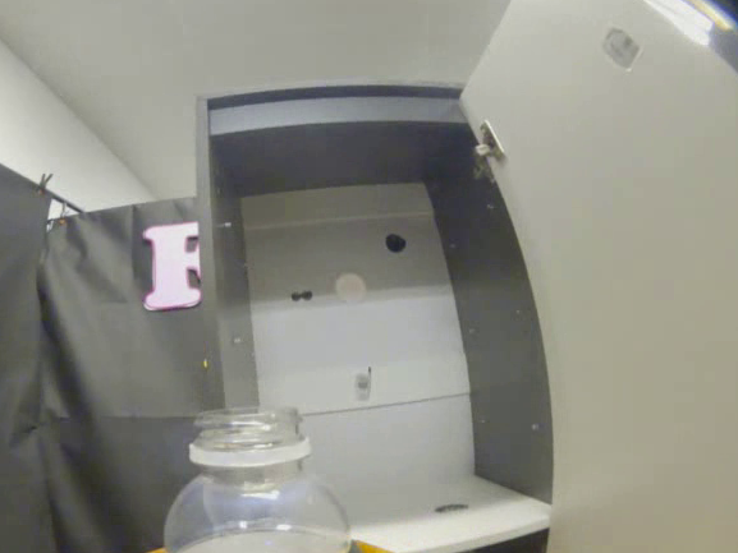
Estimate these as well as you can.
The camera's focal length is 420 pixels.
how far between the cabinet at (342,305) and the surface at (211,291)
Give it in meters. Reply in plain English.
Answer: The distance of the cabinet at (342,305) from the surface at (211,291) is about 0.368 m.
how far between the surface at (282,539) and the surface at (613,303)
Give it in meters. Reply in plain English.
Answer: The distance of the surface at (282,539) from the surface at (613,303) is about 0.381 m.
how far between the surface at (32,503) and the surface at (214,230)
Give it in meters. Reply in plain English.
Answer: The distance of the surface at (32,503) from the surface at (214,230) is about 1.030 m.
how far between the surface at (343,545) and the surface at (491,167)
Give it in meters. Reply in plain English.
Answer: The distance of the surface at (343,545) from the surface at (491,167) is about 0.564 m.
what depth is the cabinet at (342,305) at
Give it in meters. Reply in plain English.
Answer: In camera coordinates, the cabinet at (342,305) has a depth of 0.759 m.
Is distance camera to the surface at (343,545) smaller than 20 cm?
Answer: yes
